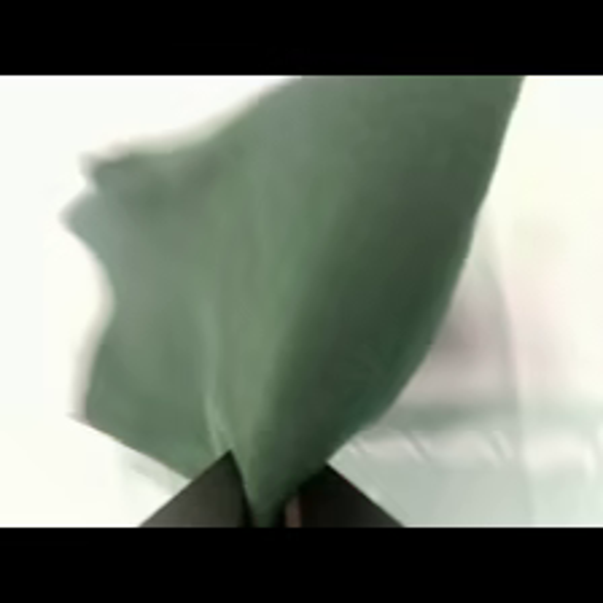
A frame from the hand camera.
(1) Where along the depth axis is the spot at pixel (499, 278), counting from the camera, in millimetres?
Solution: Around 214 millimetres.
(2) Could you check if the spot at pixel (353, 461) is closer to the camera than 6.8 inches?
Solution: nope
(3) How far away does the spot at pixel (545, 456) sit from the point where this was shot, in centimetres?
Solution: About 21 centimetres from the camera.
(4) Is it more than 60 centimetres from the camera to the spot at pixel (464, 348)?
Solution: nope
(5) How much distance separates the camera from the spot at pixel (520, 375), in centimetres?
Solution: It's about 22 centimetres away.
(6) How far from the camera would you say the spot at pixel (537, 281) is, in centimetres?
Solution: I'd say 20 centimetres.
